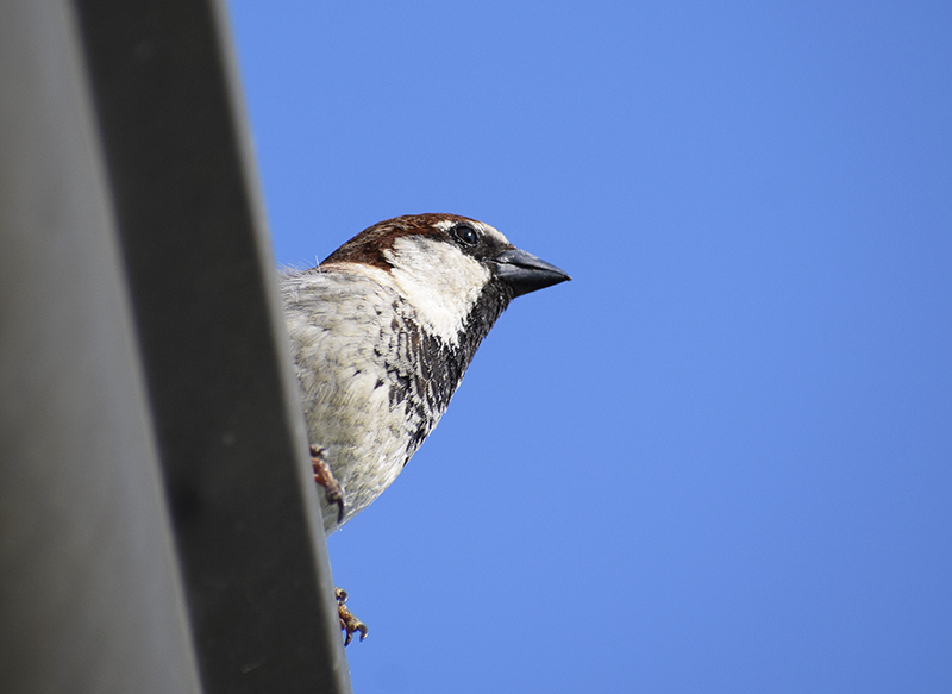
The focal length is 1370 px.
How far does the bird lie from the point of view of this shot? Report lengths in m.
It's about 0.212 m away.

